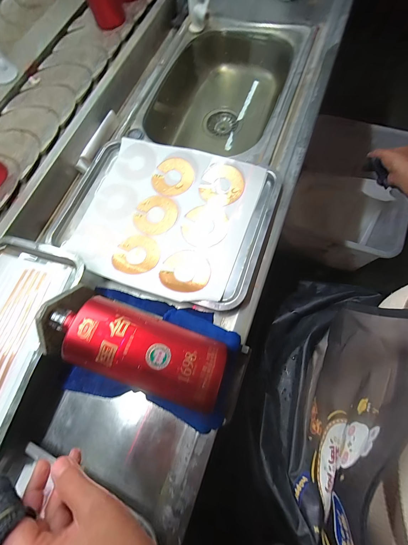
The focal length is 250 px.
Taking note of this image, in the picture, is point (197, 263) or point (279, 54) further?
point (279, 54)

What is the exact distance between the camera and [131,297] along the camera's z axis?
0.428 metres

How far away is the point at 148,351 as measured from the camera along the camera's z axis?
27.1 centimetres

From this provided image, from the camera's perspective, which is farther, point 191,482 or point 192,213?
point 192,213

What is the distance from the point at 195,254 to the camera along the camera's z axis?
0.442 metres

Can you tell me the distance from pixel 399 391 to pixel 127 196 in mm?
498

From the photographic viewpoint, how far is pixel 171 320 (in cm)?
36.4

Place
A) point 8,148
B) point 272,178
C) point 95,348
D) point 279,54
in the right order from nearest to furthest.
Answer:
1. point 95,348
2. point 272,178
3. point 8,148
4. point 279,54

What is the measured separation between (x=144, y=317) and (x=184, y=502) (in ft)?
0.782

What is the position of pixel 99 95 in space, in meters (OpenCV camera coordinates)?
(-0.234, -0.397, 0.564)

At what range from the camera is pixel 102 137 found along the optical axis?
54.4cm

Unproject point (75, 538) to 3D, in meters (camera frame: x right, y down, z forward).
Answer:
(-0.098, 0.202, 0.191)

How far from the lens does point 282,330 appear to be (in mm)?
452

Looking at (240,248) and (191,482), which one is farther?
(240,248)

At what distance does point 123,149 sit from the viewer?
20.99 inches

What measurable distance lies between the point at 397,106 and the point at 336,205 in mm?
432

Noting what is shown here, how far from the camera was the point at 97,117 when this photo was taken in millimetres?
575

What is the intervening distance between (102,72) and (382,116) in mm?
1118

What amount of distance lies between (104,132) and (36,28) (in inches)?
19.04

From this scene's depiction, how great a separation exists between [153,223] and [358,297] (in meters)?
0.382

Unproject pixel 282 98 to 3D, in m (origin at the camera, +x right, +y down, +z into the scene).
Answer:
(0.173, -0.382, 0.555)

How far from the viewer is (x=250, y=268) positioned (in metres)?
0.398

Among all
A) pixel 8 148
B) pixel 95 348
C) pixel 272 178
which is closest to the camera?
pixel 95 348
